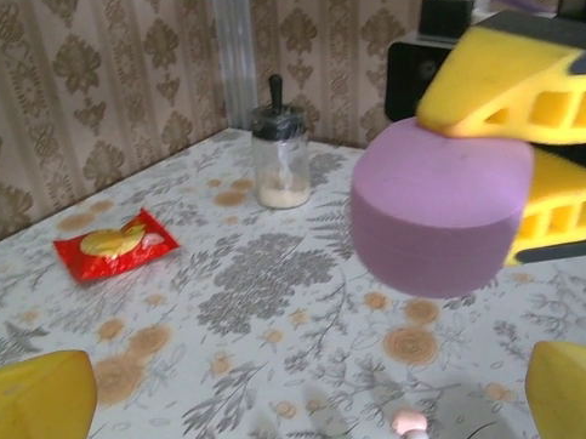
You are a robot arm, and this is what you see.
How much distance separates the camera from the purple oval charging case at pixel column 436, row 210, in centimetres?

9.8 centimetres.

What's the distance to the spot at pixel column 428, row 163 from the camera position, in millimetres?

110 millimetres.

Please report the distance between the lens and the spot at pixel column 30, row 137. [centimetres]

54.7 centimetres.

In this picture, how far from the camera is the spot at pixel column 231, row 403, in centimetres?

32.3 centimetres.

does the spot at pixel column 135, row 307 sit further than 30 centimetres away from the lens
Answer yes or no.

Yes.

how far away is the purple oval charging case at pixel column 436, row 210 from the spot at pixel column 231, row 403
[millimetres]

267 millimetres.

